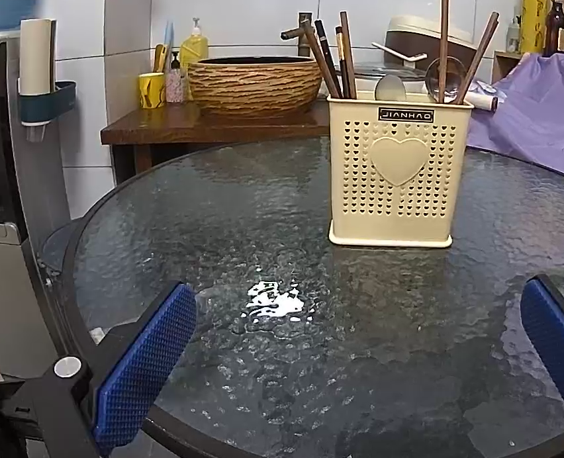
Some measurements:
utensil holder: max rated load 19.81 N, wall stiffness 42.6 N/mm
(1) Find which of the spot at pixel (239, 23) and the point near (449, 85) lies farther from the camera. Reply in plain English.
Solution: Depth comparison of the spot at pixel (239, 23) and the point near (449, 85): the farther is the spot at pixel (239, 23).
(2) How far away does the cream perforated holder near (397, 173) sit from the point where this was shot in m? Reply in plain English.
Solution: Measured from the camera, the cream perforated holder near (397, 173) is 0.389 m away.
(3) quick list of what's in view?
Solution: A utensil holder with chopsticks, a round table, a brown basin, a yellow cup, pump bottles, a purple cloth and two blue gripper pads.
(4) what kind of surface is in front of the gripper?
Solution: A round, dark glass tabletop
(5) Say whether the spot at pixel (506, 362) is located less than 0.1 m from the camera that shot this. Answer yes or no.
Solution: No
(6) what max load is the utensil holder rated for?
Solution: 19.81 N
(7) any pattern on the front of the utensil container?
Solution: It has rows of small heart-shaped holes around a larger raised heart.
(8) Next, the distance between the point near (449, 85) and the cream perforated holder near (397, 173). (in m) Reply in plain English.
Solution: Going straight from the point near (449, 85) to the cream perforated holder near (397, 173) covers 0.119 m.
